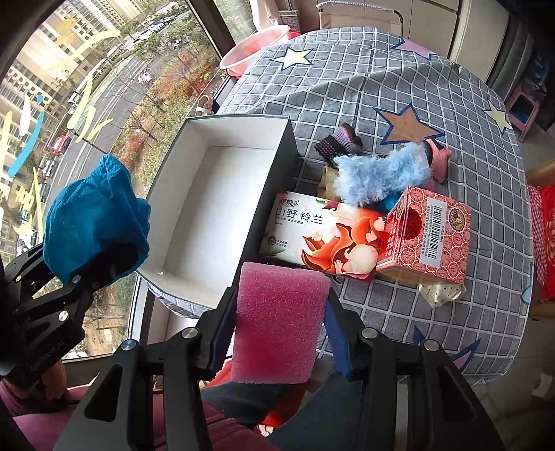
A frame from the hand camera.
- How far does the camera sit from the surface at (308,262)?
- 259 millimetres
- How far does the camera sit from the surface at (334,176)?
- 290 millimetres
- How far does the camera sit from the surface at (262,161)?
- 373 millimetres
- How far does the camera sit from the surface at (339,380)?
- 399 millimetres
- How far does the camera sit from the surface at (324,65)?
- 398 millimetres
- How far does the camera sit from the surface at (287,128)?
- 273 millimetres
